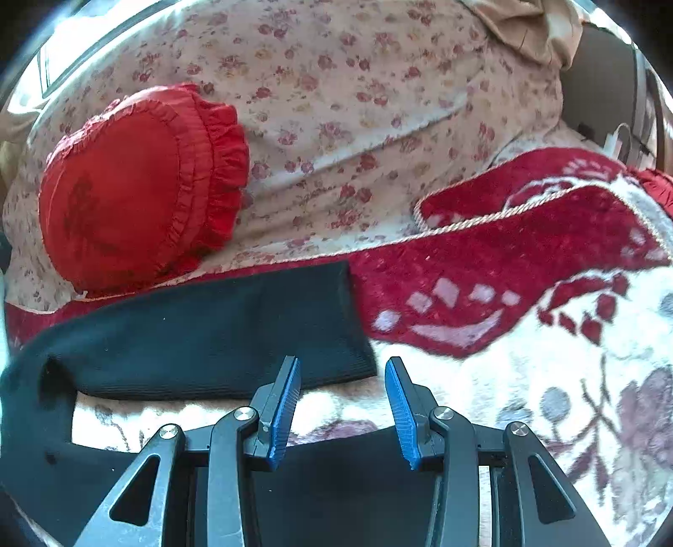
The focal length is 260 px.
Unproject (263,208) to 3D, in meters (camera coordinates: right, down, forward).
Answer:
(-0.105, -0.125, 0.340)

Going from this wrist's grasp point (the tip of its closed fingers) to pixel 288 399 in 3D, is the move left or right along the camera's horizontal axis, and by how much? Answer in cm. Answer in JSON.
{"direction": "left", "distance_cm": 2.0}

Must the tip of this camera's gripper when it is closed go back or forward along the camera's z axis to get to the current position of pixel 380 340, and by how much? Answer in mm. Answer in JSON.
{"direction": "forward", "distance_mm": 42}

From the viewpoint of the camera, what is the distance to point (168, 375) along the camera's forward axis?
0.146 meters

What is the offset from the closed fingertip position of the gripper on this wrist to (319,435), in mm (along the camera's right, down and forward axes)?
(-11, 40, 0)

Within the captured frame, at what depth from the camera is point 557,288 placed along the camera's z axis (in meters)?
0.177

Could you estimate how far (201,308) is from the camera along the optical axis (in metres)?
0.185

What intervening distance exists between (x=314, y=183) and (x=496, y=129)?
0.336 metres

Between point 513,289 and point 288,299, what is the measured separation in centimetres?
18.8

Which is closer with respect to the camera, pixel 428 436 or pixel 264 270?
pixel 428 436

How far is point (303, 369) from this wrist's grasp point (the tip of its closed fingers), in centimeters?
3.0

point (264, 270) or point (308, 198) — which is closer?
point (264, 270)

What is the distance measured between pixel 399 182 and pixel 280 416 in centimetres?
35.3

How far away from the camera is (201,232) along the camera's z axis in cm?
29.7

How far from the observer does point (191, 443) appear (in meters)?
0.064

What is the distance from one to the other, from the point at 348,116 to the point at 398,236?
197 mm

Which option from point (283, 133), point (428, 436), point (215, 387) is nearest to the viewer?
point (428, 436)

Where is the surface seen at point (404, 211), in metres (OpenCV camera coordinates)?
(0.098, -0.126, 0.357)

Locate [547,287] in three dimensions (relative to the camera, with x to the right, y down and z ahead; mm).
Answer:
(191, -9, 180)

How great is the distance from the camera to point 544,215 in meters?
0.203

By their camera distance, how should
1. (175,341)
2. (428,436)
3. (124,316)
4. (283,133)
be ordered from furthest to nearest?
(283,133) > (124,316) > (175,341) > (428,436)

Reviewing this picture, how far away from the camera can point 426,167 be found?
0.337 m

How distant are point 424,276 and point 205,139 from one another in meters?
0.291

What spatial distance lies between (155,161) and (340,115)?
263 mm

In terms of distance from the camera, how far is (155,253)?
0.273m

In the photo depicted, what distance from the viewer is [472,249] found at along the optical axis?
22.6 centimetres

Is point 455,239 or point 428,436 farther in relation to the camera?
point 455,239
